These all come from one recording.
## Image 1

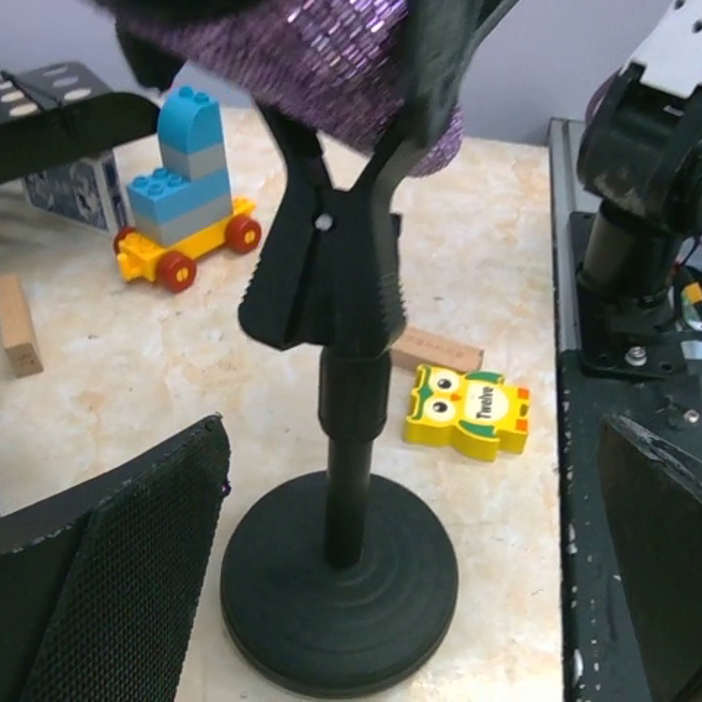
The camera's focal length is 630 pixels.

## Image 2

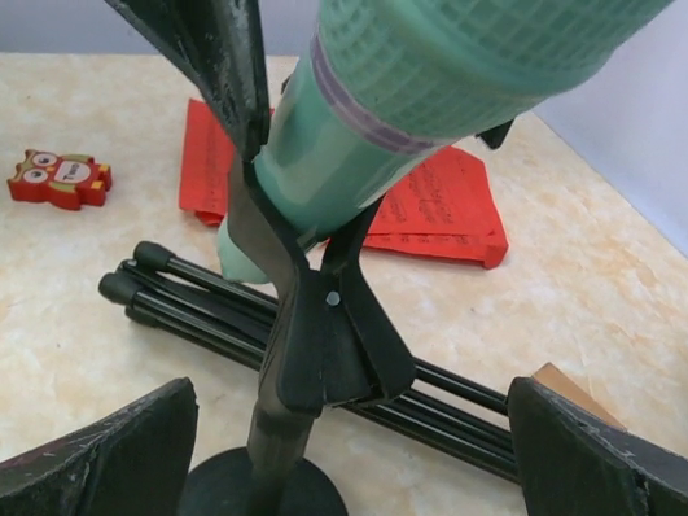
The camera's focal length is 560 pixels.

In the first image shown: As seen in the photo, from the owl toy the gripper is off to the left.
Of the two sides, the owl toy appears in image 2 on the left.
